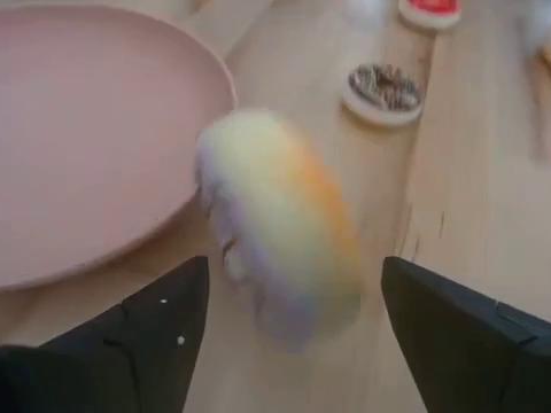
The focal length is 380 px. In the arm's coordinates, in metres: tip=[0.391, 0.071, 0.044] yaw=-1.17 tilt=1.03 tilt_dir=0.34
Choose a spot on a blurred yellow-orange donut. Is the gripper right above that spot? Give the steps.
Blurred yellow-orange donut: at (280, 235)
Spot straight below the gripper: (303, 273)
Offset right in the image ≈ -0.008 m
Offset up in the image ≈ 0.004 m
Image right, in the arm's axes = (cos(yaw), sin(yaw)) = (cos(-1.17), sin(-1.17)) = (0.390, -0.921)
Image up, in the arm's axes = (-sin(yaw), cos(yaw)) = (0.921, 0.390)
Move = offset right × image right + offset up × image up = -0.008 × (0.390, -0.921) + 0.004 × (0.921, 0.390) = (0.001, 0.009) m
Target = tip + move = (0.391, 0.071) + (0.001, 0.009) = (0.392, 0.080) m
Distance to move = √(0.001² + 0.009²) = 0.009 m
Lined up (within 0.02 m)? 0.009 < 0.02, so yes
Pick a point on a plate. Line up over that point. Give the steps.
Plate: at (28, 138)
Spot straight below the gripper: (303, 273)
Offset right in the image ≈ -0.132 m
Offset up in the image ≈ 0.098 m
Image right, in the arm's axes = (cos(yaw), sin(yaw)) = (cos(-1.17), sin(-1.17)) = (0.390, -0.921)
Image up, in the arm's axes = (-sin(yaw), cos(yaw)) = (0.921, 0.390)
Move = offset right × image right + offset up × image up = -0.132 × (0.390, -0.921) + 0.098 × (0.921, 0.390) = (0.039, 0.160) m
Target = tip + move = (0.391, 0.071) + (0.039, 0.160) = (0.430, 0.231) m
Distance to move = √(0.039² + 0.160²) = 0.165 m
Lined up before the move (within 0.02 m)? 0.165 ≥ 0.02, so no
